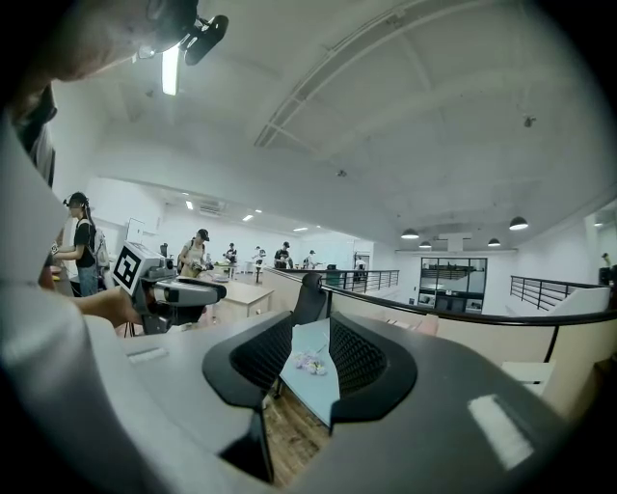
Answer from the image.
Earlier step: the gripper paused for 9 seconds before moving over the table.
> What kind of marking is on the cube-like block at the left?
It has a black and white square marker pattern.
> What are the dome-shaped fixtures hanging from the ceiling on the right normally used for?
Lighting the room
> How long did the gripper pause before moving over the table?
9 seconds
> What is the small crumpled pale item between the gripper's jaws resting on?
It is resting on a light blue surface.
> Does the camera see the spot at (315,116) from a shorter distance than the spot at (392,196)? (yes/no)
Yes.
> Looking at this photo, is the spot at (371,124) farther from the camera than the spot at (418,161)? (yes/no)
No.
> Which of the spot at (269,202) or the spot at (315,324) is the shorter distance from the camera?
In the depth comparison of the spot at (269,202) and the spot at (315,324), the closer one is the spot at (315,324).
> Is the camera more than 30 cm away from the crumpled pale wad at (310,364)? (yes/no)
Yes.
